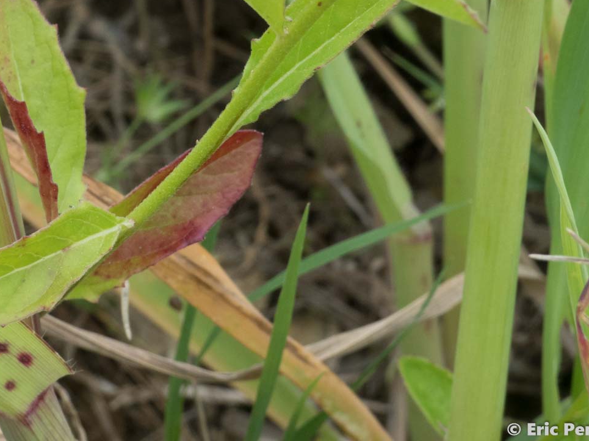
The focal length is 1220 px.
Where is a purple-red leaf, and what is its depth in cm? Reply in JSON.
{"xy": [177, 213], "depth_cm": 14.1}
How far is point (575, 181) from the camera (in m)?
0.161
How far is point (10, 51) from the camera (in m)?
0.143
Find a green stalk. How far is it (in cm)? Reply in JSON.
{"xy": [505, 119], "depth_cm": 13.8}
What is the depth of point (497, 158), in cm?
14.0
